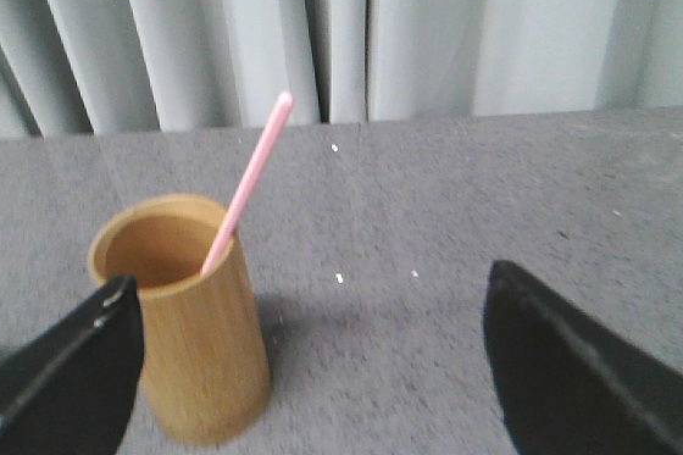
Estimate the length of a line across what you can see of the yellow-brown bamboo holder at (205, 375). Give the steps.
Physical size ≈ 15.0 cm
Edges: (140, 202), (242, 429)
Apparent size = sqrt((242 - 140)^2 + (429 - 202)^2) = 249 px
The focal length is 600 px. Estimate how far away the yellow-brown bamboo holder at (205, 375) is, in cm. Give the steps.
Distance from the camera = focal length * physical size / apparent size = 600 * 15.0 / 249 = 36.1 cm
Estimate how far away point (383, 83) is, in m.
0.637
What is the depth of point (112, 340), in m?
0.096
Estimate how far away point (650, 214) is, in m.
0.492
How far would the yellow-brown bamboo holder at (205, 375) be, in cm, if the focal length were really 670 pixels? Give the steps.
Distance from the camera = focal length * physical size / apparent size = 670 * 15.0 / 249 = 40.4 cm
